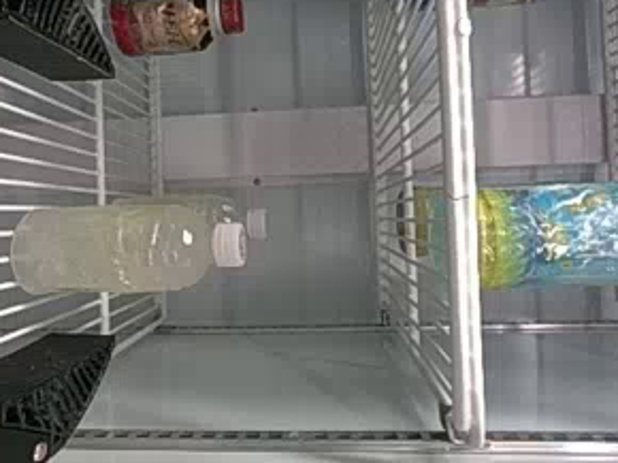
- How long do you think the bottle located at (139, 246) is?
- Approx. 15.2 centimetres.
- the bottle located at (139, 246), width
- Approx. 5.7 centimetres.
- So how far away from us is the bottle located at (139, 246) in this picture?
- Approx. 30.1 centimetres.
